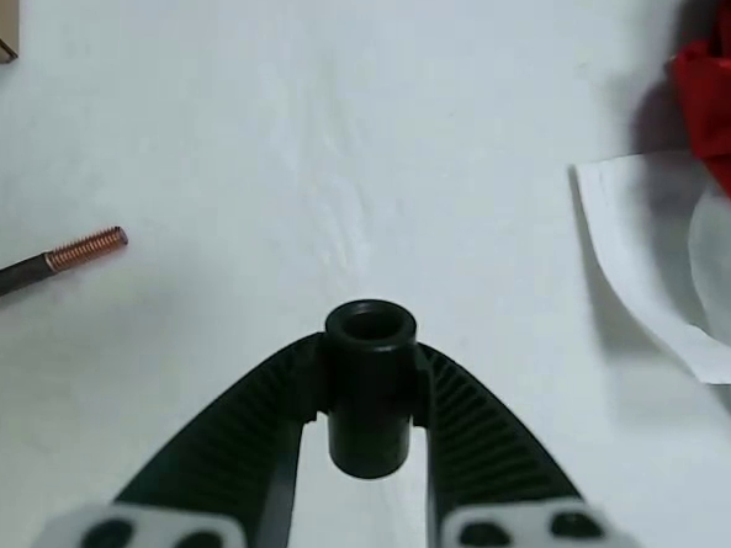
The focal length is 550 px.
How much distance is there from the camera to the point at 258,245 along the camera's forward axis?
23.8cm

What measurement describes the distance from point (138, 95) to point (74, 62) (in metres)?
0.03

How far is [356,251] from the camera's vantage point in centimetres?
24.0

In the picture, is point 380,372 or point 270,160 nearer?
point 380,372

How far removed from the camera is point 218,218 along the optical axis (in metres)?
0.24

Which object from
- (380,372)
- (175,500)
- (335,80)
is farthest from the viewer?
(335,80)

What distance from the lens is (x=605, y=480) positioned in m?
0.24

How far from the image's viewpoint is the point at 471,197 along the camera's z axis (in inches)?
9.65

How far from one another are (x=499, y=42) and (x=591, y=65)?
1.72 inches

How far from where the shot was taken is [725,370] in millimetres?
209

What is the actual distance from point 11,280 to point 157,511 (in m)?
0.18

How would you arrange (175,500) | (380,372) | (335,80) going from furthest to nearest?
(335,80) > (380,372) > (175,500)

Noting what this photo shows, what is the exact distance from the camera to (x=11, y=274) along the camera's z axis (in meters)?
0.22

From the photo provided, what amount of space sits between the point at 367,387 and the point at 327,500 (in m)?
0.12

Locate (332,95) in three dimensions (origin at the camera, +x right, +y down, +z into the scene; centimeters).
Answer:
(-1.5, -7.9, 24.7)

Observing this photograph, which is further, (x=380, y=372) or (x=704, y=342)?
(x=704, y=342)

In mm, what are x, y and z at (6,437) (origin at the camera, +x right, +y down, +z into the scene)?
(-141, 65, 224)

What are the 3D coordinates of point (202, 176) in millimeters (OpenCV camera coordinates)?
(-69, -41, 240)

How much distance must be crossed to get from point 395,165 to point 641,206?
0.11 metres

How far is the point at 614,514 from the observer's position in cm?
23.4

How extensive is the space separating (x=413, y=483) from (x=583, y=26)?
220 millimetres

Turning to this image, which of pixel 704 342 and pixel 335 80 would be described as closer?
pixel 704 342

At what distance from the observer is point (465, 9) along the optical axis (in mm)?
255
